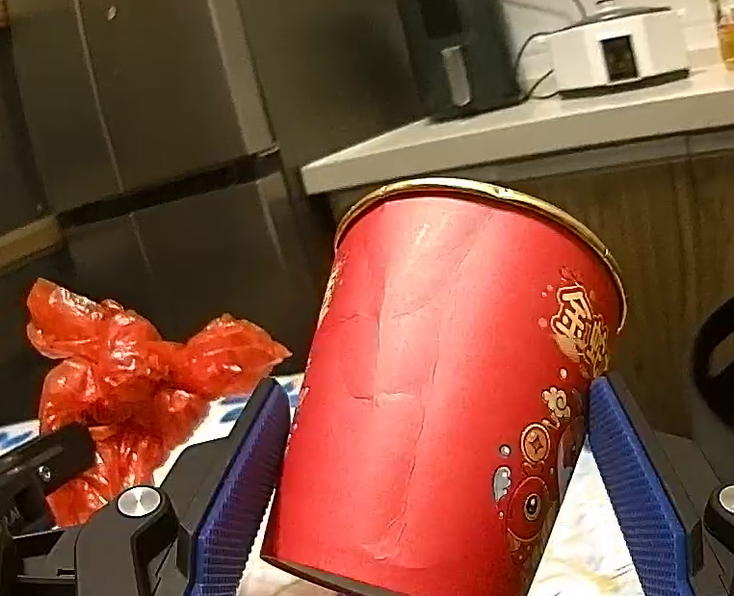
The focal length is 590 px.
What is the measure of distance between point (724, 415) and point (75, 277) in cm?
141.8

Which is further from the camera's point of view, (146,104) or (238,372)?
(146,104)

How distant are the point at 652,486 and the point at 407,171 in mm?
880

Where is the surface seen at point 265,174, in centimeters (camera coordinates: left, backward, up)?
(17.1, -94.9, 20.1)

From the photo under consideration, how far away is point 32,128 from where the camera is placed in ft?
4.021

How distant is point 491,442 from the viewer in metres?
0.098

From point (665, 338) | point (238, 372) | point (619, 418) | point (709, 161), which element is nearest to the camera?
point (619, 418)

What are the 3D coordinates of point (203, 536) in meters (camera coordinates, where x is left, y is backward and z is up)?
(0.024, -0.076, -0.034)

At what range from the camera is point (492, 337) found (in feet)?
0.344

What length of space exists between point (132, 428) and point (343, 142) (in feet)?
3.233

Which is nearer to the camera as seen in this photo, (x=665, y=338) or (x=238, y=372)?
(x=238, y=372)

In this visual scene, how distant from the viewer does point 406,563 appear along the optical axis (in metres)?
0.089

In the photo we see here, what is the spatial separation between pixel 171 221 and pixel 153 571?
1069 mm

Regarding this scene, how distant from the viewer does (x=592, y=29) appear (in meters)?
0.901

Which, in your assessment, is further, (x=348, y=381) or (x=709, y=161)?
(x=709, y=161)

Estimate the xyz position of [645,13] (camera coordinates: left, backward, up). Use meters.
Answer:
(-0.494, -0.876, 0.507)

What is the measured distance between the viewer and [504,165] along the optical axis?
0.859m

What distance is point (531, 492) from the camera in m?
0.099

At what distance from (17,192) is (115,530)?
1565mm

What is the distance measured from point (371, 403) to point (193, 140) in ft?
3.125

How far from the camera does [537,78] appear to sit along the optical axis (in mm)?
1213

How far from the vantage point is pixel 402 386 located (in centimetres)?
10.3

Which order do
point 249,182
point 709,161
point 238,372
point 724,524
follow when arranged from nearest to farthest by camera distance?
point 724,524
point 238,372
point 709,161
point 249,182
